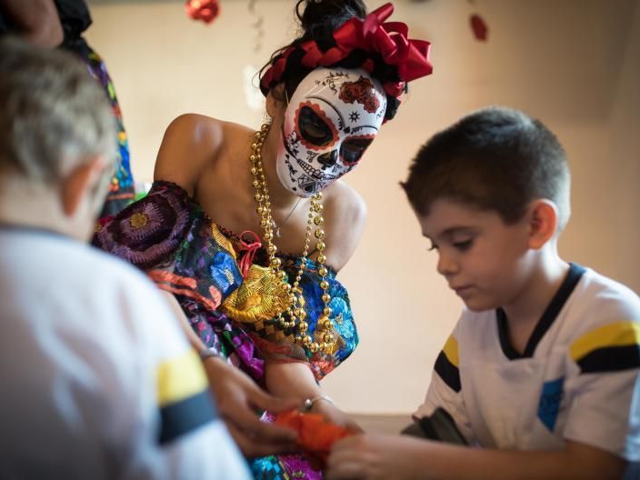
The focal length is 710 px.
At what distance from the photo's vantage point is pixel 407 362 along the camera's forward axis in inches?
106

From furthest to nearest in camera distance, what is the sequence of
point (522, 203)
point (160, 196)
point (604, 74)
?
point (604, 74) > point (160, 196) > point (522, 203)

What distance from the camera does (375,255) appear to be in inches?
107

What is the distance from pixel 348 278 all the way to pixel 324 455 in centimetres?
186

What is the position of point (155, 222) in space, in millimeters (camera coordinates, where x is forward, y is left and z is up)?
(1235, 285, 31)

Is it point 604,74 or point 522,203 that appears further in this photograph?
point 604,74

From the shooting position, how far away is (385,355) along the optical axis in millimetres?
2703

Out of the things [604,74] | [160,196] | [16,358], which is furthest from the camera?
[604,74]

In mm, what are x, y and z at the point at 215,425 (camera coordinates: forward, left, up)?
(634, 93, -166)

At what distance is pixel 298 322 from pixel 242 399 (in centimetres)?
37

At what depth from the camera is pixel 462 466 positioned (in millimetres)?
827

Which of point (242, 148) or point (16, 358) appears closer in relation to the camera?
point (16, 358)

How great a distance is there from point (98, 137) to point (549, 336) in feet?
1.97

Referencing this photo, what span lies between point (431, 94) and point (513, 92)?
298 mm

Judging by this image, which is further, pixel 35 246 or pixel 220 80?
pixel 220 80

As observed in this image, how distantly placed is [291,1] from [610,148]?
1.30 meters

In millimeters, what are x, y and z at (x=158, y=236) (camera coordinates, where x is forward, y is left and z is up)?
(1234, 280, 6)

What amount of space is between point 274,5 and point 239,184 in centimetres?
155

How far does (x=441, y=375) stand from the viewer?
41.9 inches

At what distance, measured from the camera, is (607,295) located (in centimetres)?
89

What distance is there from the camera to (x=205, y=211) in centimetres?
137

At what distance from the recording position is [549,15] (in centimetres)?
257

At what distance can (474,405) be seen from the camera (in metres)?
1.00
